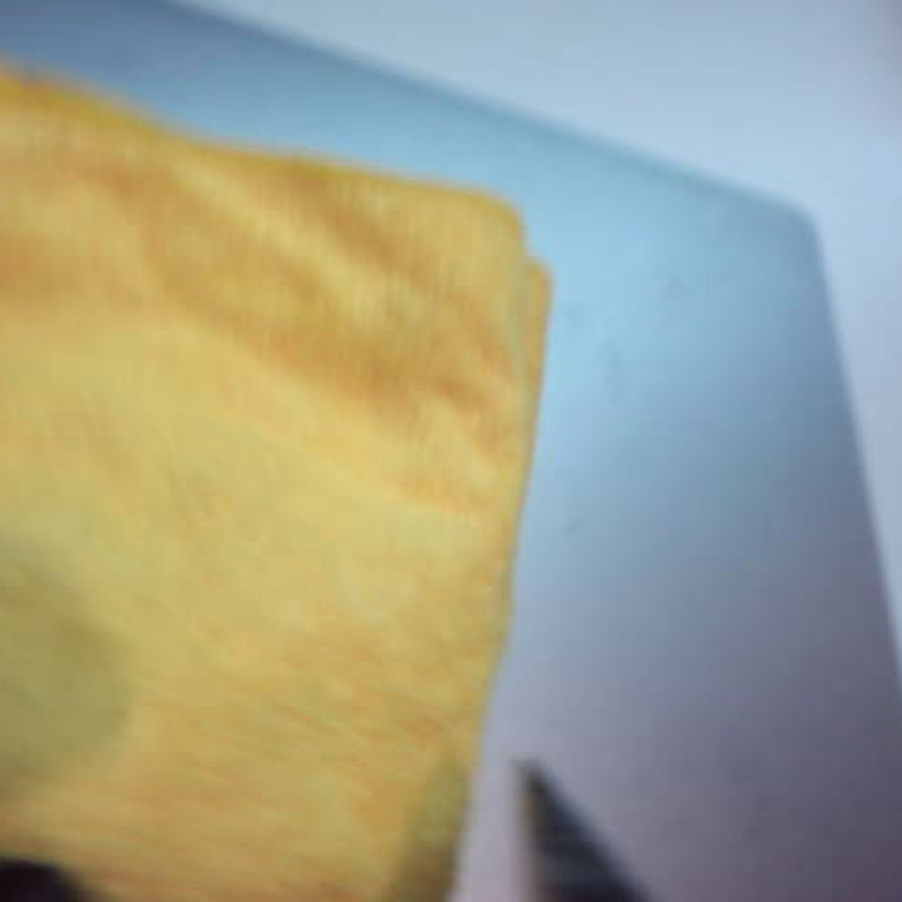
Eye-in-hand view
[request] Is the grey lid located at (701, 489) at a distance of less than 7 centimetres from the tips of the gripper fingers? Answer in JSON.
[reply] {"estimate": false}
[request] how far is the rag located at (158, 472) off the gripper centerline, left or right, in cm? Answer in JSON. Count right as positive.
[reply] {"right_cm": -2.7}
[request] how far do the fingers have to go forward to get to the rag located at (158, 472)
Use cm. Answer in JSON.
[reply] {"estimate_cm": 4.6}
